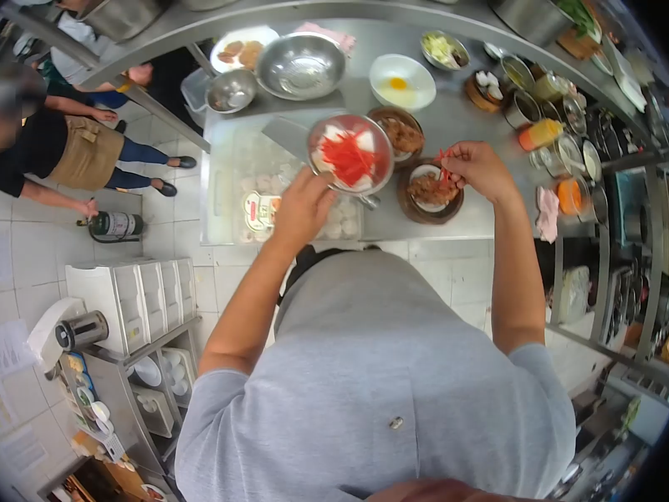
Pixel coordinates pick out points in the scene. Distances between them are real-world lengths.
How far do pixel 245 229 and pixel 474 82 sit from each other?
821 mm

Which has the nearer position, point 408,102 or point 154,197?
point 408,102

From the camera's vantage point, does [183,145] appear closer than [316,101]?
No

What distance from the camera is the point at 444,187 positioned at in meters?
0.56

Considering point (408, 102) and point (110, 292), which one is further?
point (110, 292)

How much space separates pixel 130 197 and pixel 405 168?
197.6 cm

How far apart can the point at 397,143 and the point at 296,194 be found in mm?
320

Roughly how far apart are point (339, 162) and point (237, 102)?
1.314ft

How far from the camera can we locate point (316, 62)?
61.0cm

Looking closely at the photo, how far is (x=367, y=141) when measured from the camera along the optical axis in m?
0.46

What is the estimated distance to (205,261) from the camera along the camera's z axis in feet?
4.87

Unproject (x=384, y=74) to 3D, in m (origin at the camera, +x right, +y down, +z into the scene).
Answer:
(0.163, -0.534, 0.637)

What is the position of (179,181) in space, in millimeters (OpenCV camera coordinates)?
(-1048, -477, 1469)

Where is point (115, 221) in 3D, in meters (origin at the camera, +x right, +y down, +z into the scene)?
(-1.233, -0.168, 1.057)

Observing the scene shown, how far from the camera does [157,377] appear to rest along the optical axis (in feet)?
3.25

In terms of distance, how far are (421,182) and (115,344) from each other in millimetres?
1255

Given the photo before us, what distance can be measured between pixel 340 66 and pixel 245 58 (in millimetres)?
344

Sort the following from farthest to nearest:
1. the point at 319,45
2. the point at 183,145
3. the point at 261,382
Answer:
the point at 183,145 → the point at 319,45 → the point at 261,382

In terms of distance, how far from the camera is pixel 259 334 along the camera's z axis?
409 millimetres

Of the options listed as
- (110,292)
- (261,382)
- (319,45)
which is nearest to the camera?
(261,382)

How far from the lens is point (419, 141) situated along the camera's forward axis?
22.24 inches

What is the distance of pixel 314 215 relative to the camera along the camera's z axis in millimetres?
409

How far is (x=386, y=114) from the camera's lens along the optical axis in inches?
23.00
